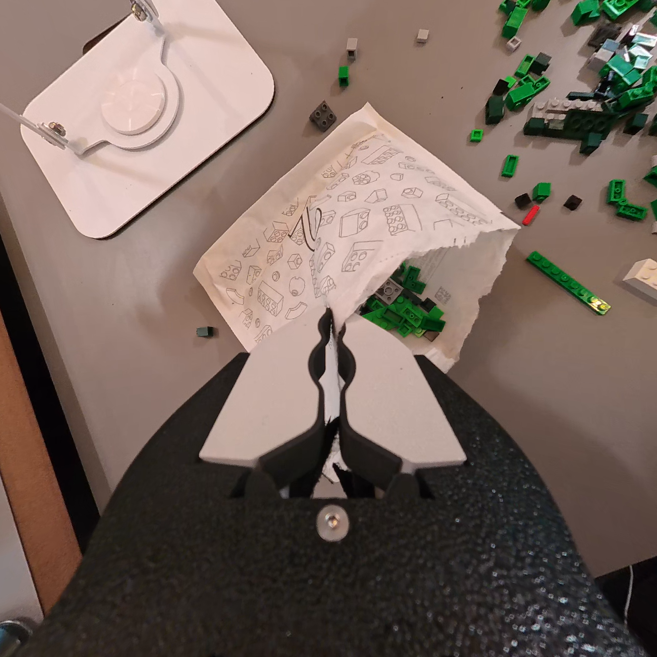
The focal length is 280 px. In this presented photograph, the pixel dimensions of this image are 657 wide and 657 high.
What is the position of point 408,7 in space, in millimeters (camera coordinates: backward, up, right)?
(-236, 271, 67)

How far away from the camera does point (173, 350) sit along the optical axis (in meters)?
0.245

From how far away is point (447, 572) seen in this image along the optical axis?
44 mm

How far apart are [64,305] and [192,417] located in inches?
11.35

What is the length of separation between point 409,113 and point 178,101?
20.5 cm

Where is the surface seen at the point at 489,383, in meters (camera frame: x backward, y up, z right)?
(-0.209, -0.042, 0.121)

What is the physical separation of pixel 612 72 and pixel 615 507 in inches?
12.26

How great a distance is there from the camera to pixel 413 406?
0.252ft

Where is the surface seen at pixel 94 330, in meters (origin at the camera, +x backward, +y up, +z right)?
(-0.257, -0.002, -0.215)

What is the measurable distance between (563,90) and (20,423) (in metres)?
0.503

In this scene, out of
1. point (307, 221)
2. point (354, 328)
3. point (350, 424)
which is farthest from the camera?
point (307, 221)

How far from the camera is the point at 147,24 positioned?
0.860 ft

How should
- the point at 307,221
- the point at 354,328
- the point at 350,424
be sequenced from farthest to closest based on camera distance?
the point at 307,221 > the point at 354,328 > the point at 350,424

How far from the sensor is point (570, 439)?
0.198 metres

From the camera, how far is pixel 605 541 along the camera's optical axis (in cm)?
19.1

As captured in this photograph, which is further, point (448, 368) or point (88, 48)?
point (88, 48)

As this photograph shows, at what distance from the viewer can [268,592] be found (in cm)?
4.1

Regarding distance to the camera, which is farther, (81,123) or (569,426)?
(81,123)

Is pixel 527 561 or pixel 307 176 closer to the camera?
pixel 527 561

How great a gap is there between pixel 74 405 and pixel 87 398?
1.5 cm

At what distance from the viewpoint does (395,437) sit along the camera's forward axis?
0.224ft

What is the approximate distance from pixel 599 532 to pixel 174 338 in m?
0.355

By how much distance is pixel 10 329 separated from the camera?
263 mm
